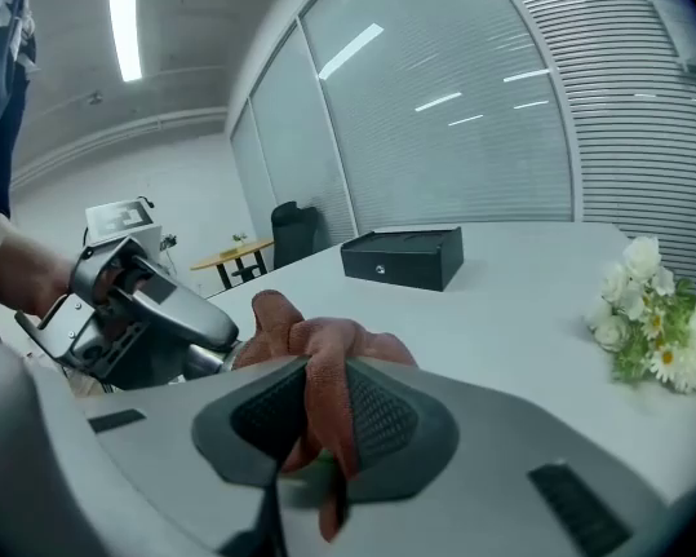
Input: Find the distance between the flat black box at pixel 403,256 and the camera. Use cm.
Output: 35.1 centimeters
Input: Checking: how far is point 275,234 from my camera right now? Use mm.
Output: 1574 millimeters
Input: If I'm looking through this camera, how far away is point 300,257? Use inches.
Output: 59.4 inches
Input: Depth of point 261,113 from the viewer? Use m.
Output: 1.414 meters
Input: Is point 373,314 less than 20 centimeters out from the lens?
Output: Nope
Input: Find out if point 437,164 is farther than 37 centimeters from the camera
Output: Yep
